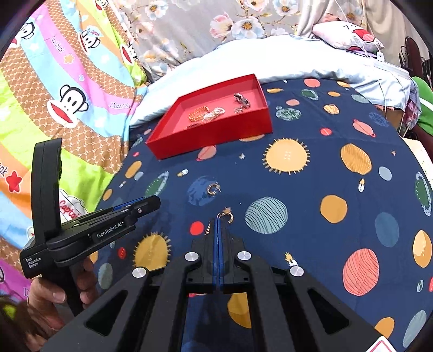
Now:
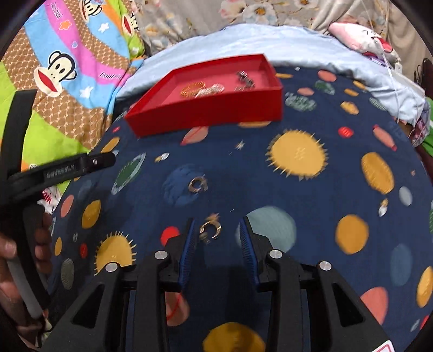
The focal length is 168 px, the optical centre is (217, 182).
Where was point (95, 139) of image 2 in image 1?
[116, 164]
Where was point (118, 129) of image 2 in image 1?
[137, 153]
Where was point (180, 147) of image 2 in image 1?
[196, 164]
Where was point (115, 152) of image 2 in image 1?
[140, 174]
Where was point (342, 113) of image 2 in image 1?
[325, 115]
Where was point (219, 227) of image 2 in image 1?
[232, 217]
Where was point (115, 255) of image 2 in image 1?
[153, 250]
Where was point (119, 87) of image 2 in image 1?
[131, 116]
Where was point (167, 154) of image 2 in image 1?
[186, 170]
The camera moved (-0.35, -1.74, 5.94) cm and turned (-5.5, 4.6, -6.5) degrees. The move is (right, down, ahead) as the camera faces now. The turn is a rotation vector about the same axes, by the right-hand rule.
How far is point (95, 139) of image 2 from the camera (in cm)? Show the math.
Same point in image 1: (116, 164)
Lens distortion: too large to triangulate
Depth by eye ≈ 38.1 cm
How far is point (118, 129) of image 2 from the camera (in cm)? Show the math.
Same point in image 1: (137, 153)
Lens distortion: too large to triangulate
Depth by eye ≈ 33.6 cm
